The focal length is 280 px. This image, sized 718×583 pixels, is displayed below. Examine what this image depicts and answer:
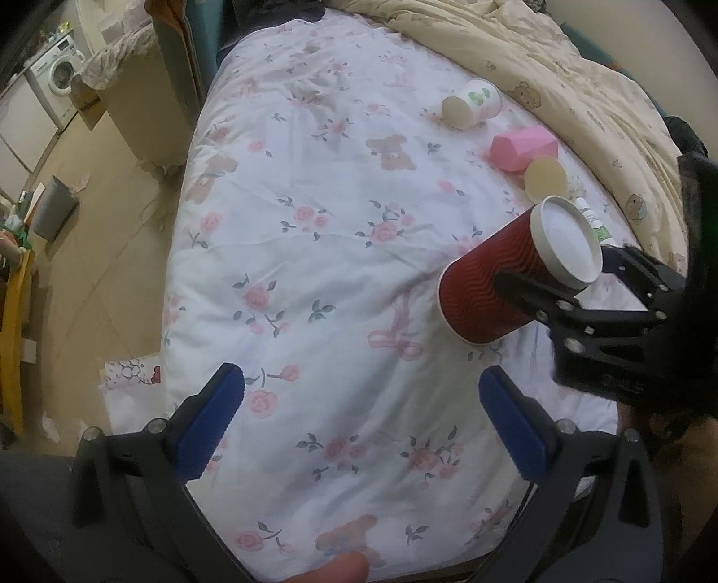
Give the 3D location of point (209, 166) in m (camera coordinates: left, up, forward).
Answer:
(0.153, 0.123, 0.229)

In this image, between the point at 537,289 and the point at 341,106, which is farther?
the point at 341,106

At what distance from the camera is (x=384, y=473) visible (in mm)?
173

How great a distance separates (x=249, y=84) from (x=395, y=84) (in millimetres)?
215

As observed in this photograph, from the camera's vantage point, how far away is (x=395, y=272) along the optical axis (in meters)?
0.234

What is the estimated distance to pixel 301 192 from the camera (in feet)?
0.810

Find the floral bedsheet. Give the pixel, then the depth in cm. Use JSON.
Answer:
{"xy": [313, 250], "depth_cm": 22.9}

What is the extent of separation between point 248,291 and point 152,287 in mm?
707

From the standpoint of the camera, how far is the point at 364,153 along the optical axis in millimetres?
276

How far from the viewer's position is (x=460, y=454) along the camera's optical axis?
185 mm

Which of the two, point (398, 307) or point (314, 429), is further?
point (398, 307)

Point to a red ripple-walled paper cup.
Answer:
[489,293]

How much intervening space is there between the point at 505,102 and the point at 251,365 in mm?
545

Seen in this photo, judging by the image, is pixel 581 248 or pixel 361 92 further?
pixel 361 92

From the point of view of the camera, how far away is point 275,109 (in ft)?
0.906

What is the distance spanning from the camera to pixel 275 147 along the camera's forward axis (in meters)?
0.253

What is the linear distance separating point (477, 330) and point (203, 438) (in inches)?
7.73

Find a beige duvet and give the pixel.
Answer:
[560,76]

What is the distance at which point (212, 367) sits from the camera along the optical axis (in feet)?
0.564

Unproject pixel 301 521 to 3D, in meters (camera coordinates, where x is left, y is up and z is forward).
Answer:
(0.043, -0.171, 0.144)
